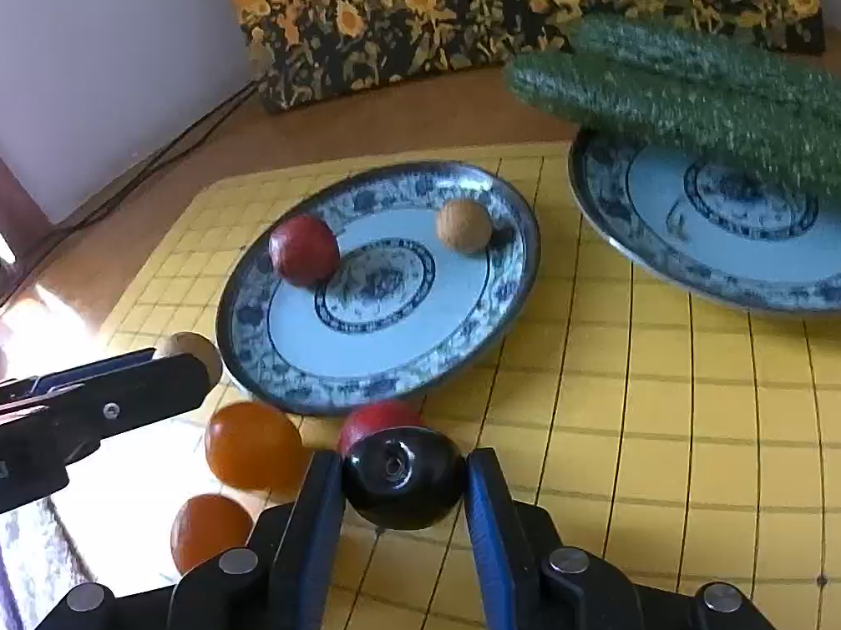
Where would you grab the brown fruit at (208, 526), its left or right side, to pull it out toward the nearest side edge of the image?
Answer:
left
A person stands opposite the camera, facing it. Is 'reach right from the brown fruit at (208, 526)' the right advice for getting the tan round fruit at (463, 224)?
Answer:
no
